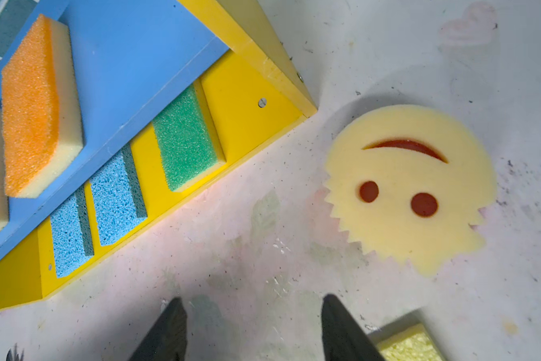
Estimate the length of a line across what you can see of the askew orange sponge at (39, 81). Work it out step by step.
True size ≈ 12.4 cm
Opposite edges: (37, 18), (44, 189)
Apparent size = √((44 − 37)² + (189 − 18)²) = 171 px
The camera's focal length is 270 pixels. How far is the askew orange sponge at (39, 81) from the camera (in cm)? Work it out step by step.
Depth = focal length × true size / apparent size = 270 × 12.4 / 171 = 19.6 cm
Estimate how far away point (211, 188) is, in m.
0.310
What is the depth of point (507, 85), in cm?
19.0
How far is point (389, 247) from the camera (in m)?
0.182
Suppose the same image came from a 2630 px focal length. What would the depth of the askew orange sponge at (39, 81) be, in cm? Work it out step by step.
Depth = focal length × true size / apparent size = 2630 × 12.4 / 171 = 190.7 cm
